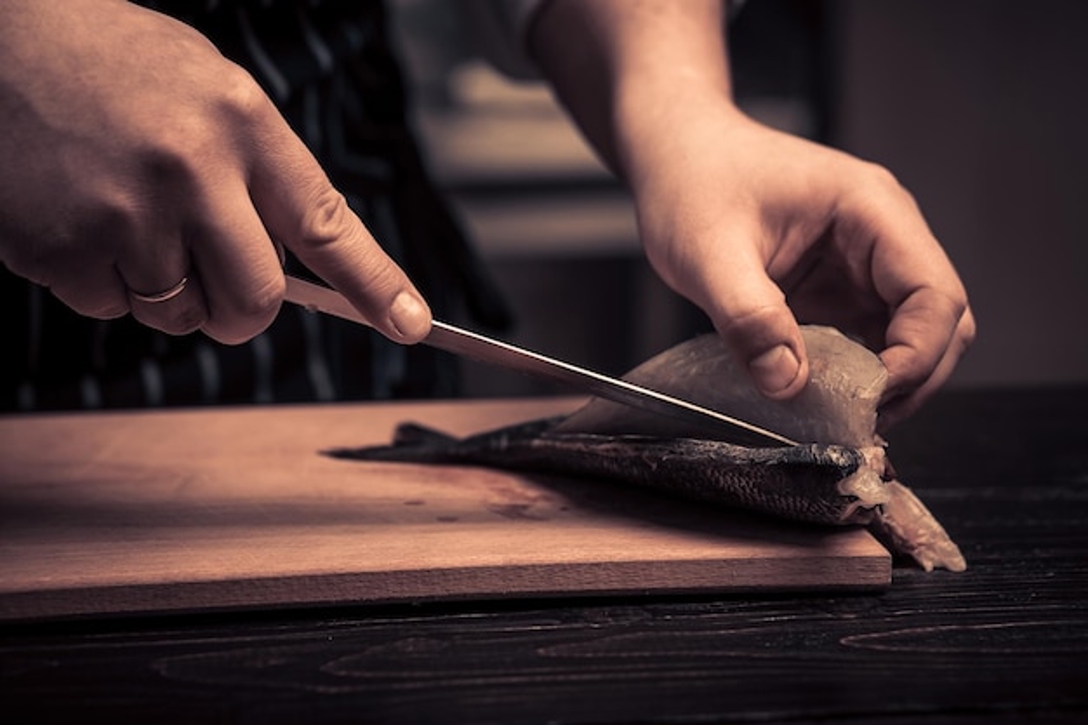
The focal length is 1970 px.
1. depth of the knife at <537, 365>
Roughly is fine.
about 31 inches
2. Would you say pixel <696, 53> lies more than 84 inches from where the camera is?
nope
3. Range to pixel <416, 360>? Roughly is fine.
about 43 inches
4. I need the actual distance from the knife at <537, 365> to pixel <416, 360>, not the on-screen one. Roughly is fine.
about 13 inches
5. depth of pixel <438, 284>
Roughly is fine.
about 45 inches
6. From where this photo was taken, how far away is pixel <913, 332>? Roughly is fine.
about 32 inches
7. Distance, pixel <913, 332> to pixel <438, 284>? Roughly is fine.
about 15 inches
